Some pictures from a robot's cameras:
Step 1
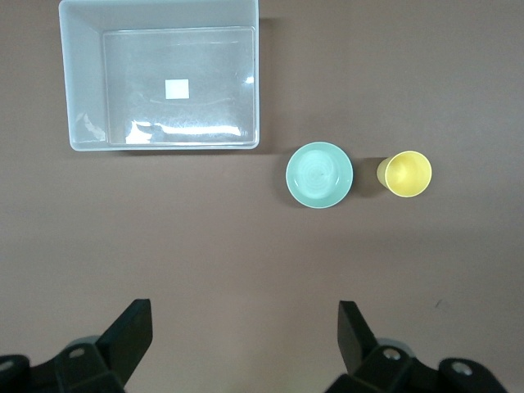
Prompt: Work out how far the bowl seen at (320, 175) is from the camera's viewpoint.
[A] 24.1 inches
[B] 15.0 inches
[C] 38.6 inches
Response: [A] 24.1 inches

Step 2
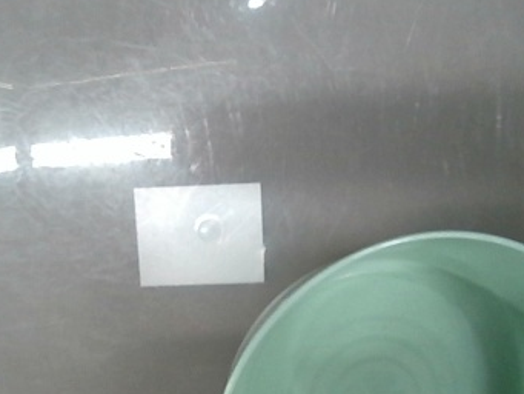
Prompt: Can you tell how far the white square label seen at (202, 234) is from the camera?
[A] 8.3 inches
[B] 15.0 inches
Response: [A] 8.3 inches

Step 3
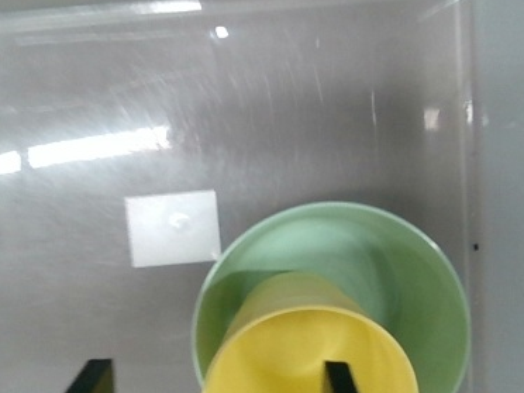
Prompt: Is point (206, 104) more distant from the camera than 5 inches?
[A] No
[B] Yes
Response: [B] Yes

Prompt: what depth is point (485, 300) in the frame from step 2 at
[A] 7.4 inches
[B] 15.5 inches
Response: [A] 7.4 inches

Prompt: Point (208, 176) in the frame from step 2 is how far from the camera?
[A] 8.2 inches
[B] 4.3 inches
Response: [A] 8.2 inches

